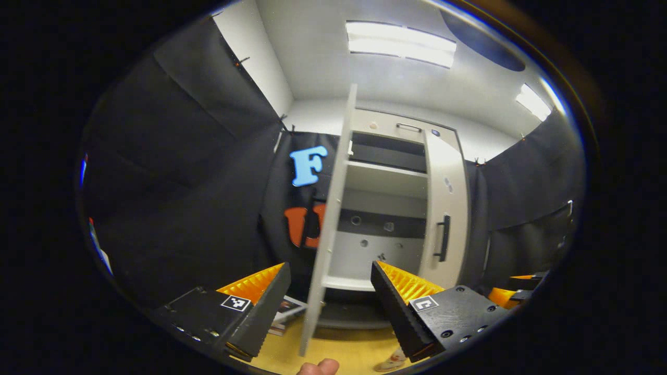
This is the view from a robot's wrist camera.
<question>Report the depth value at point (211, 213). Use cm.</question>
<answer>57.7</answer>
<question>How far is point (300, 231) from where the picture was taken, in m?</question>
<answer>0.971</answer>
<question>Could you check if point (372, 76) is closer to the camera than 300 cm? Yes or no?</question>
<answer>Yes</answer>
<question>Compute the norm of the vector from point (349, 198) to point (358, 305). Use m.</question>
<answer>0.592</answer>
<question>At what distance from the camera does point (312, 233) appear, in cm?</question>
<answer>96.5</answer>
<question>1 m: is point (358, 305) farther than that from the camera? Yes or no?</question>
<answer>No</answer>
